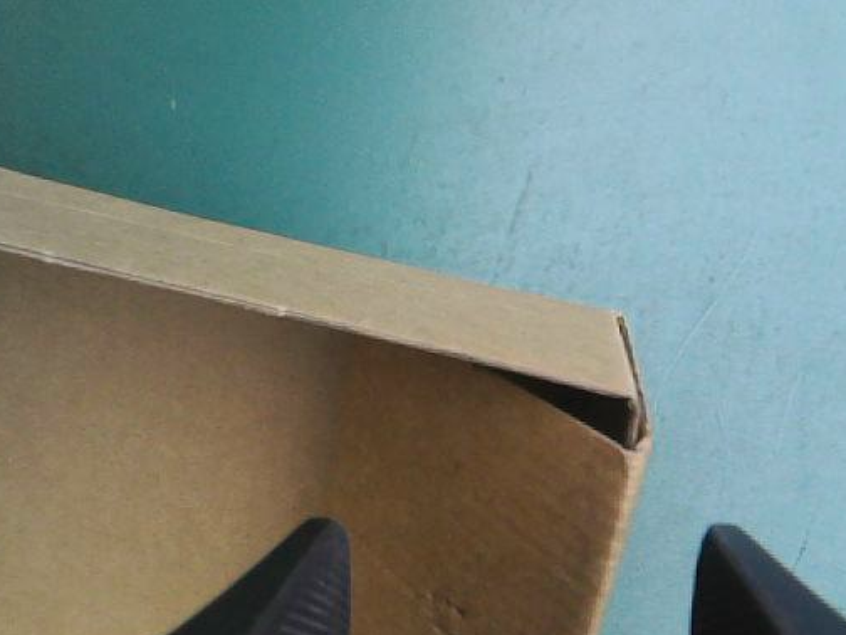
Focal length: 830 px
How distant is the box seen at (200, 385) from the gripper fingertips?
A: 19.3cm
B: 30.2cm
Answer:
A
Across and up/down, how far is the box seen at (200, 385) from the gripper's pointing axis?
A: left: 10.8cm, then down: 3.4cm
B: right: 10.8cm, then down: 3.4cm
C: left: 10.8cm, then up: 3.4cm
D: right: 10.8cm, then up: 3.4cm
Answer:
A
